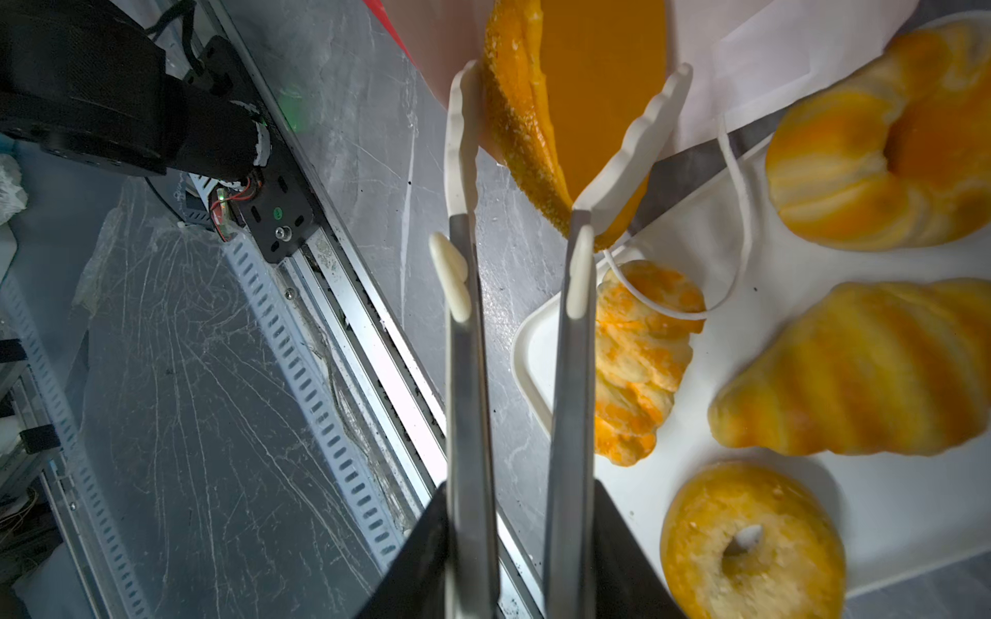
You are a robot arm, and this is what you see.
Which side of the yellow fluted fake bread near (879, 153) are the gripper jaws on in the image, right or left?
left
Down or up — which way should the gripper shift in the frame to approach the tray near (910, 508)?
down
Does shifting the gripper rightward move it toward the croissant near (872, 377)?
yes
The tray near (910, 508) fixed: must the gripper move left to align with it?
no
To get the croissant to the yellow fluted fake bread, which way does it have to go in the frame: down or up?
up
